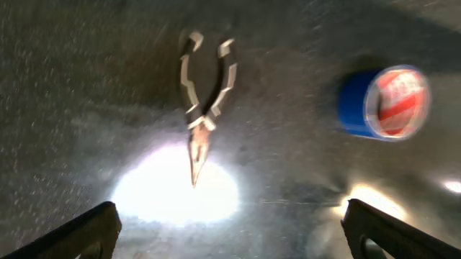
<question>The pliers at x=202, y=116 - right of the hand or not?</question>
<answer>no</answer>
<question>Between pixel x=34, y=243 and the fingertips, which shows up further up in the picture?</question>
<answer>In the picture, the fingertips appear further up.</answer>
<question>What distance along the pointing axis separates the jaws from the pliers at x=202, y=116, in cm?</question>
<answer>17 cm in the pointing direction.</answer>
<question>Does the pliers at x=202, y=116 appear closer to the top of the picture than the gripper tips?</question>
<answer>Yes.</answer>
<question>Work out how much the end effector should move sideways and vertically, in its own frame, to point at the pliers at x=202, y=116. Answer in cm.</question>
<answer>Move the gripper 4 cm left and 3 cm down.</answer>
